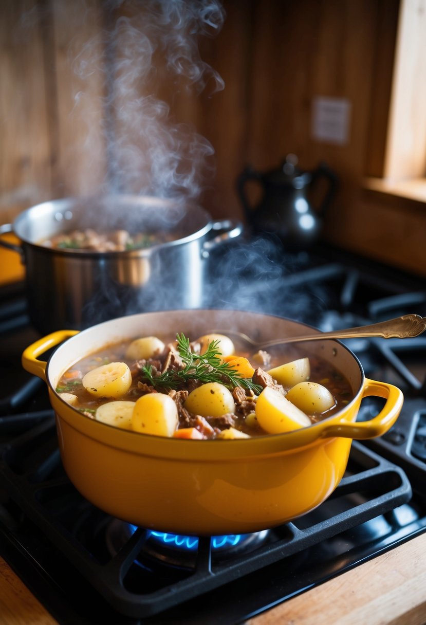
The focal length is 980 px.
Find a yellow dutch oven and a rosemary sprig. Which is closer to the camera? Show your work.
Yellow dutch oven: pixel (216, 463), depth ≈ 79.3 cm
Rosemary sprig: pixel (199, 370), depth ≈ 94.6 cm
Compare the depths: 79.3 < 94.6
Closer: yellow dutch oven
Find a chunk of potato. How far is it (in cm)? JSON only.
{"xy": [278, 413], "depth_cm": 85.0}
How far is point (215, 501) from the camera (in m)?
0.816
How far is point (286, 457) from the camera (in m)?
0.809
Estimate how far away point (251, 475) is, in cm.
80.6
